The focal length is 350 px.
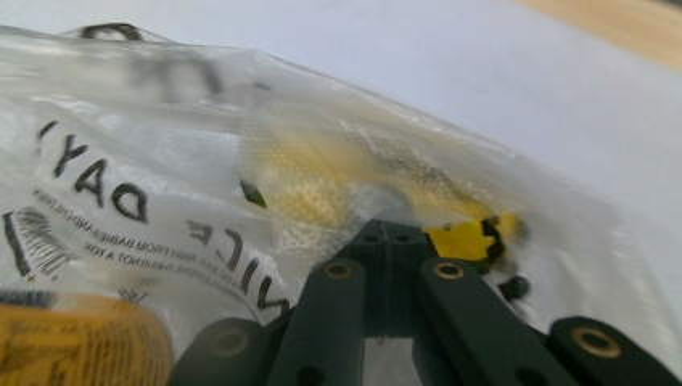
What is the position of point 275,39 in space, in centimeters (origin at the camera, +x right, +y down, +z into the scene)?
(-3.6, -8.6, 19.6)

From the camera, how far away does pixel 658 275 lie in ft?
0.37

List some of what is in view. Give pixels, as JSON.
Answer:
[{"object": "printed bag film", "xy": [161, 161]}]

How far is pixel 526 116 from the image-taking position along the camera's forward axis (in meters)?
0.16

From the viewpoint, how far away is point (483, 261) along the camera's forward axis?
0.12m

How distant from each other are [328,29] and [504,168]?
12.4cm

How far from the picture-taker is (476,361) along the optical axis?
0.05 meters

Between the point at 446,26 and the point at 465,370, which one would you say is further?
the point at 446,26

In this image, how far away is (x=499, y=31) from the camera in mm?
180

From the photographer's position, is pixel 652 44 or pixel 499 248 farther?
pixel 652 44

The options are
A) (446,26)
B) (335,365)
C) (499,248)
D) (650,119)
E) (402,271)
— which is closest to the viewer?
(335,365)

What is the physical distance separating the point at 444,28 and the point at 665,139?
0.11 m

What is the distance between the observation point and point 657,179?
0.446 feet

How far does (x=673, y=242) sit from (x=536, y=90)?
8.0 cm

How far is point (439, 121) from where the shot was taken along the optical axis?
0.15 meters

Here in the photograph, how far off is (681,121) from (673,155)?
0.061ft

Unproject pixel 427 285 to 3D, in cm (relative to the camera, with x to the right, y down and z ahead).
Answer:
(1.7, 1.8, 6.8)

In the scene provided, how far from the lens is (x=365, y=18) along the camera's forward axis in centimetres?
19.5
